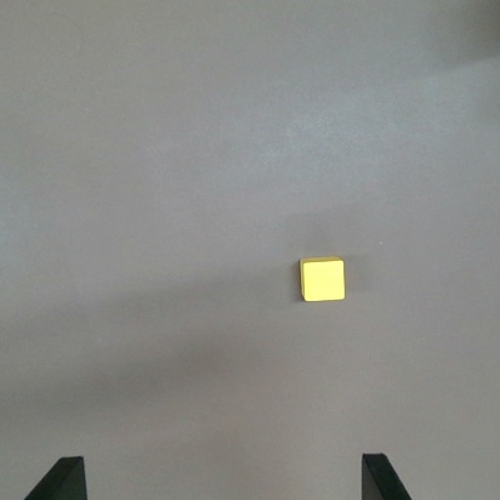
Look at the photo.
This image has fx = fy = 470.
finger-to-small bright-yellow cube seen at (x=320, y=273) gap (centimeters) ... 44.0
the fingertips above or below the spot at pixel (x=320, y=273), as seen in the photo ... below
